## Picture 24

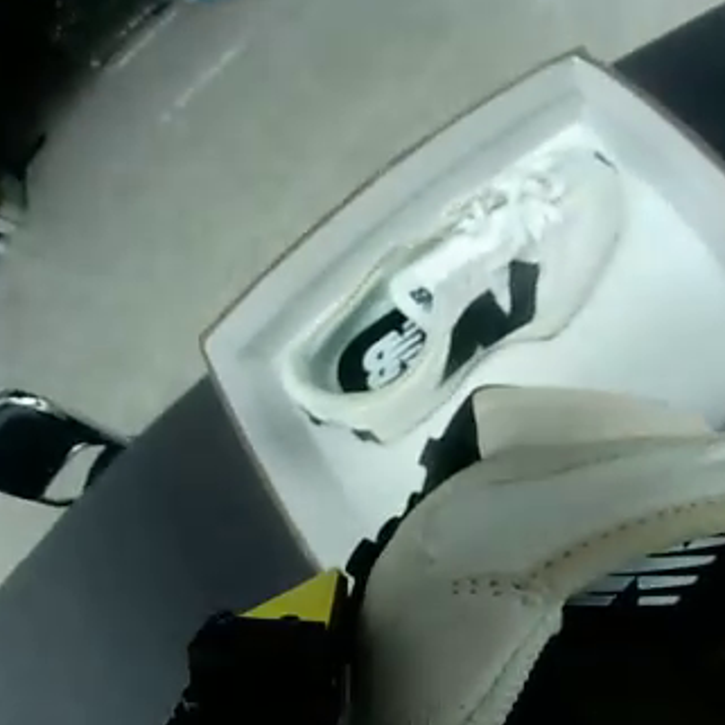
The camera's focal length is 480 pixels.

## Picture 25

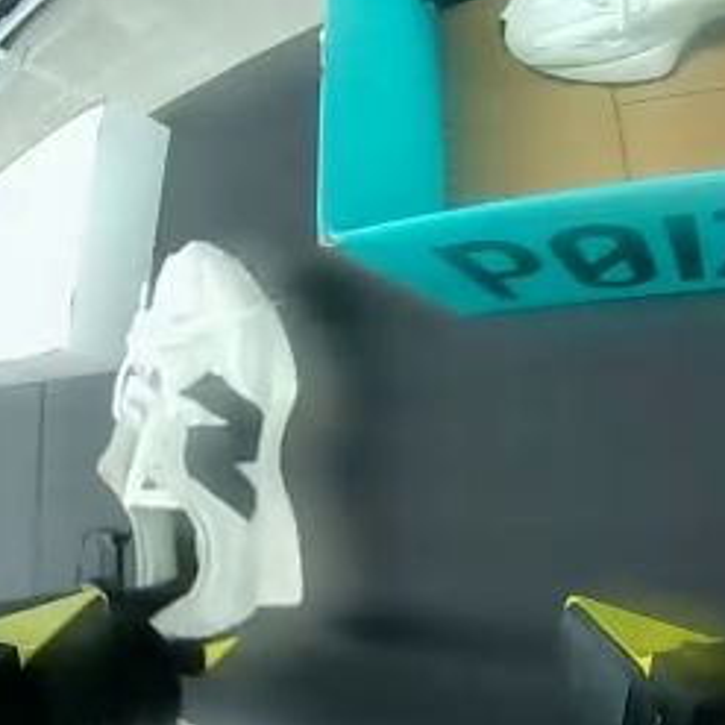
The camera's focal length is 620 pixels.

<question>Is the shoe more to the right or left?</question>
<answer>left</answer>
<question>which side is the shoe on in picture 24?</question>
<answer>right</answer>
